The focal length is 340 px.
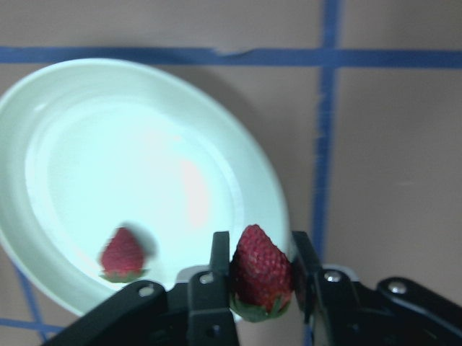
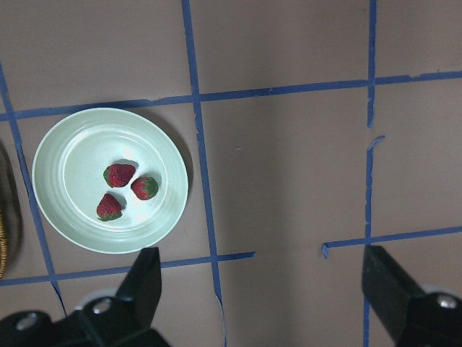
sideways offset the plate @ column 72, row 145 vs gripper 23.2 centimetres to the left
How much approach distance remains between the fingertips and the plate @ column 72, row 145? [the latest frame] approx. 28.3 centimetres
